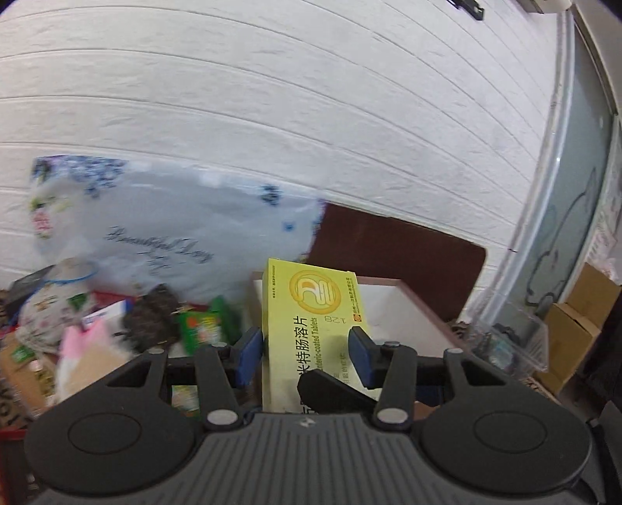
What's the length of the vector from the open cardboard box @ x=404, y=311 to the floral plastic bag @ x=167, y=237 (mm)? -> ~435 millimetres
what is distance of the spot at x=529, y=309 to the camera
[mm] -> ~1006 millimetres
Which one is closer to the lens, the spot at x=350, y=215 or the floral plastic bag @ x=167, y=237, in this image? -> the floral plastic bag @ x=167, y=237
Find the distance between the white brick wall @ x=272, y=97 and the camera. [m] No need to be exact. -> ~0.38 metres
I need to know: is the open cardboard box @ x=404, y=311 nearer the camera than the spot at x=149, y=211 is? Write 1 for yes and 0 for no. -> 0
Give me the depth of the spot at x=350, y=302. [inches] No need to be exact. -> ~7 inches
